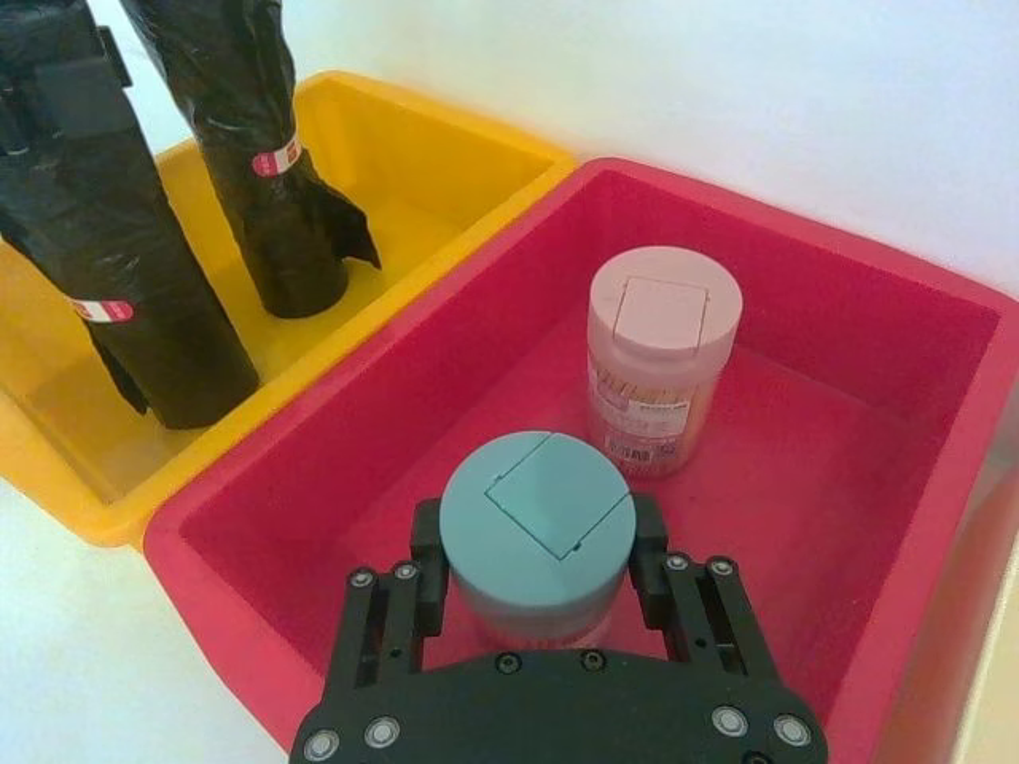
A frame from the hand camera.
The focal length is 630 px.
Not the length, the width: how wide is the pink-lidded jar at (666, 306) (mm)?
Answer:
43 mm.
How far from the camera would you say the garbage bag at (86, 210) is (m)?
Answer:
0.192 m.
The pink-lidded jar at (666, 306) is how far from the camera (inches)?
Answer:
7.9 in.
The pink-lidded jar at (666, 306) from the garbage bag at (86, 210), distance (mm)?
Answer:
184 mm.
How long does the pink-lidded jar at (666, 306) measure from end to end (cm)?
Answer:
8.9 cm.
